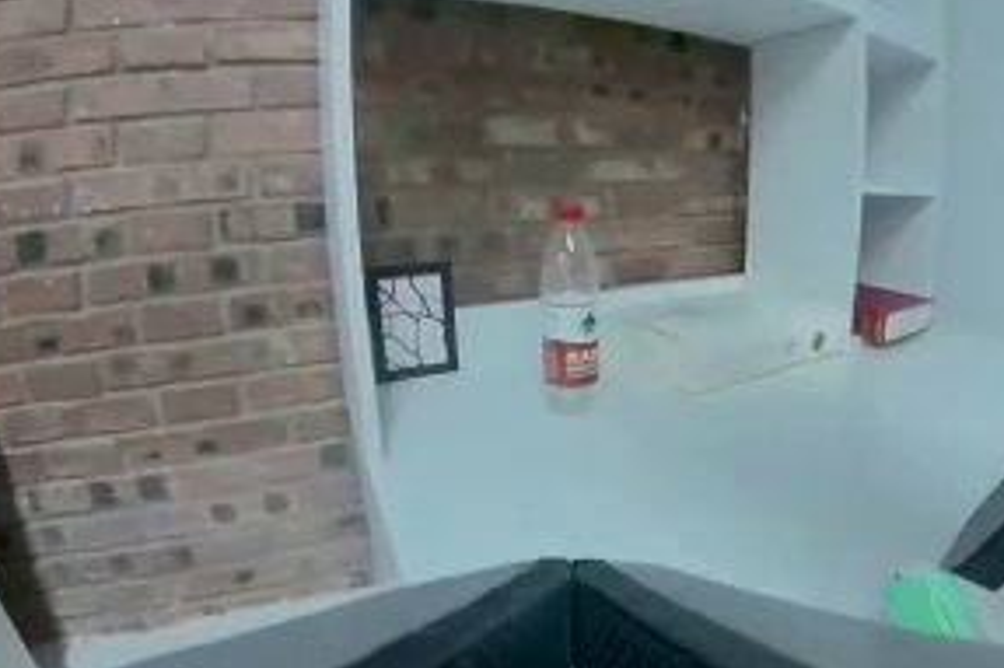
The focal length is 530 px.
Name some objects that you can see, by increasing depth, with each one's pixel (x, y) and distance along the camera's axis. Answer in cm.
- clear plastic bottle: [568, 271], 54.6 cm
- black picture frame: [393, 365], 67.4 cm
- red book: [883, 316], 75.3 cm
- white shelf cabinet: [904, 99], 86.6 cm
- white shelf cabinet: [897, 232], 92.7 cm

